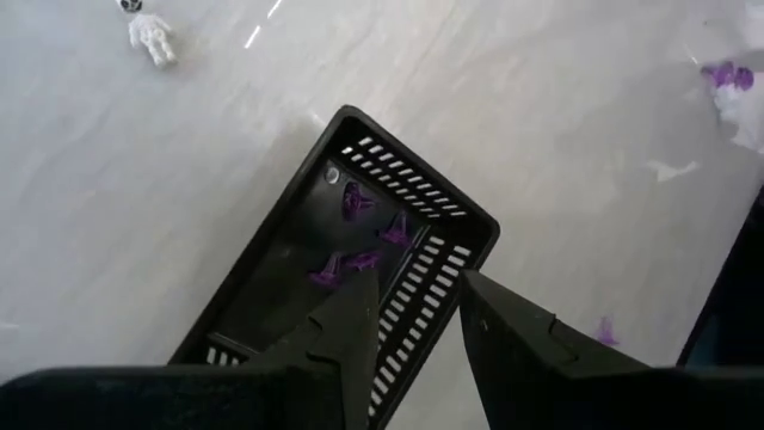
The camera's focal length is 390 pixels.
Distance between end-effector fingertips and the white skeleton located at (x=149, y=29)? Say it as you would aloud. Eighteen centimetres
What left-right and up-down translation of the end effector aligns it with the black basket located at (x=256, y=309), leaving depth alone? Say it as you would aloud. Left by nine centimetres, then down by seven centimetres
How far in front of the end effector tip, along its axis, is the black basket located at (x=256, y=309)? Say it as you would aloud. Ten centimetres
